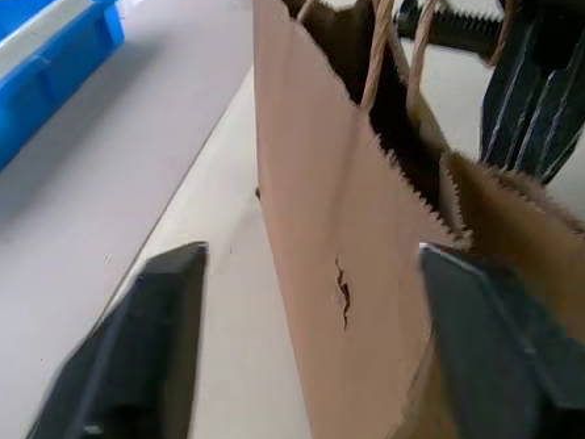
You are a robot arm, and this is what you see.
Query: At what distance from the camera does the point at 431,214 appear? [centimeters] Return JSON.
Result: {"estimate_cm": 9.8}
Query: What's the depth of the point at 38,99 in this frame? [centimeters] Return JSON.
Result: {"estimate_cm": 47.4}
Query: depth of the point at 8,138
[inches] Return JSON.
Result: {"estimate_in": 17.3}
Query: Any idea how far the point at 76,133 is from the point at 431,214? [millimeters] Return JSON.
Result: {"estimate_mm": 434}
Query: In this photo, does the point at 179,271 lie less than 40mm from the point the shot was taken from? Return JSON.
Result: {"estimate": false}
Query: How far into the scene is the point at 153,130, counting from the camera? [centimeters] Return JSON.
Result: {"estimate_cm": 44.6}
